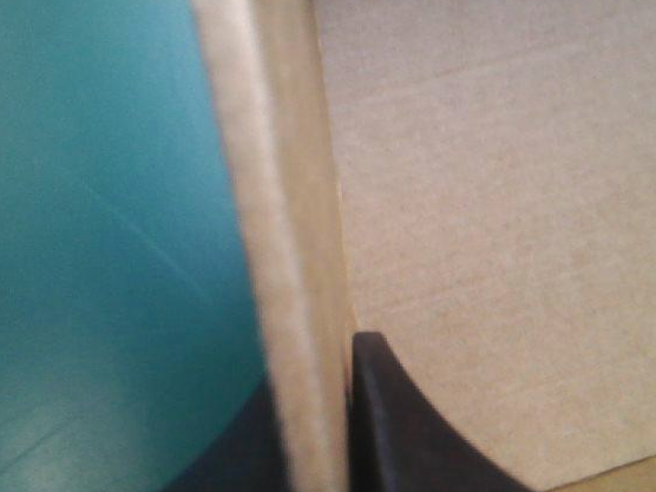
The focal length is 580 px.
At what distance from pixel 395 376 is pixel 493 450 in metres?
0.13

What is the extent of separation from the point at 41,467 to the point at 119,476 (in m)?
0.03

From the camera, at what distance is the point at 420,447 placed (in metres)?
0.08

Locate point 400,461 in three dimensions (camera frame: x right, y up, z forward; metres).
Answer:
(0.009, -0.027, 0.074)

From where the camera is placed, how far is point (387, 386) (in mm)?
93

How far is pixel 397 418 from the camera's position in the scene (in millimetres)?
84

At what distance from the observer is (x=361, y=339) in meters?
0.11

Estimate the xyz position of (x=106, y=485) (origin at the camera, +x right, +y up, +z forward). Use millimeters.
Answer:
(-98, -106, 267)

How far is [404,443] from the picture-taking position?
78 mm

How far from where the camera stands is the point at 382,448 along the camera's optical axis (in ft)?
0.25

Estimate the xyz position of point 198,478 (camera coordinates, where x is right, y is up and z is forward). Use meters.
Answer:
(-0.015, -0.028, 0.071)

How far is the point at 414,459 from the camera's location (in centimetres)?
7.4

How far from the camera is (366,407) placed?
0.298 feet

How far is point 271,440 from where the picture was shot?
0.08m
